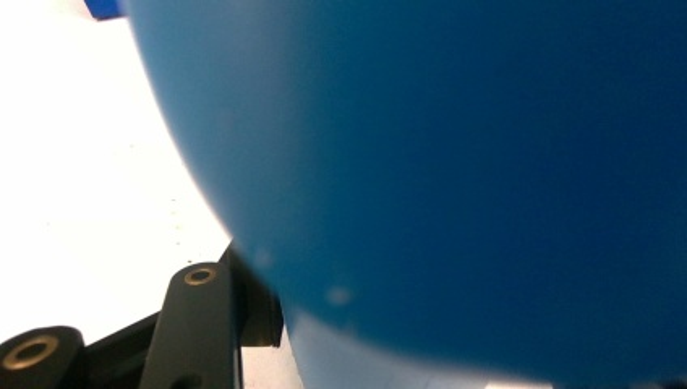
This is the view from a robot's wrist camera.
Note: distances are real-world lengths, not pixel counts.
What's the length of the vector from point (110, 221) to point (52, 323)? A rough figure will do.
5 centimeters.
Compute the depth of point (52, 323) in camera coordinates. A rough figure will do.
15 centimeters.
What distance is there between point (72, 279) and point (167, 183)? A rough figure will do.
7 centimeters.
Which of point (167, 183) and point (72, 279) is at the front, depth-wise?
Point (72, 279).
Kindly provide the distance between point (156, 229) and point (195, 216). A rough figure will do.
2 centimeters.
